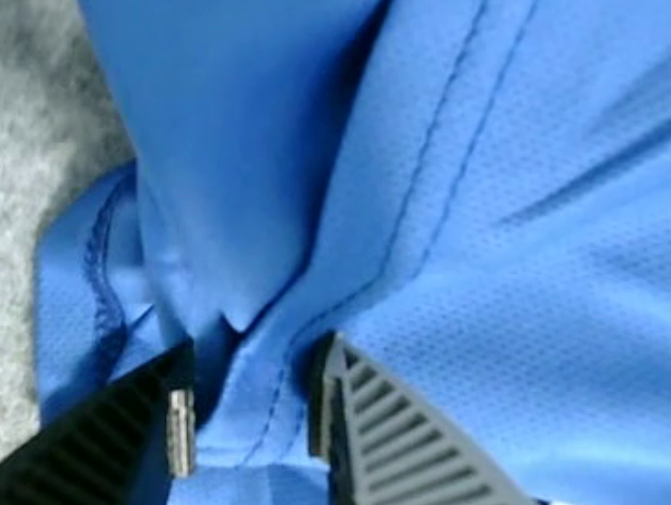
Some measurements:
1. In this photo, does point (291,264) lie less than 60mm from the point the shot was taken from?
no
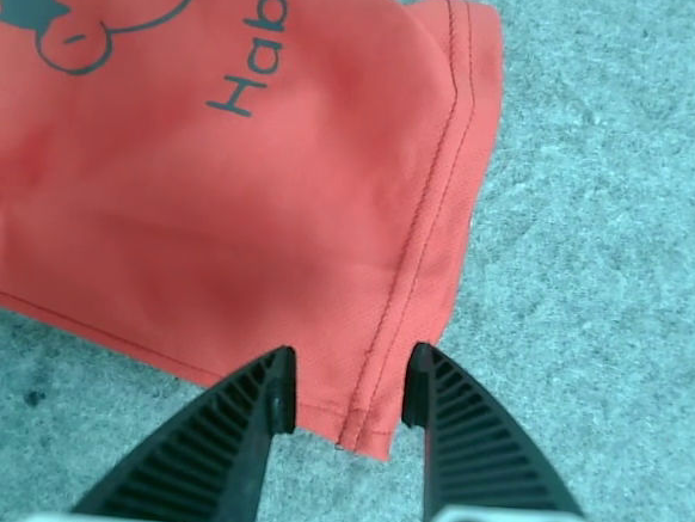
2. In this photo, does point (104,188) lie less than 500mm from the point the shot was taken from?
yes
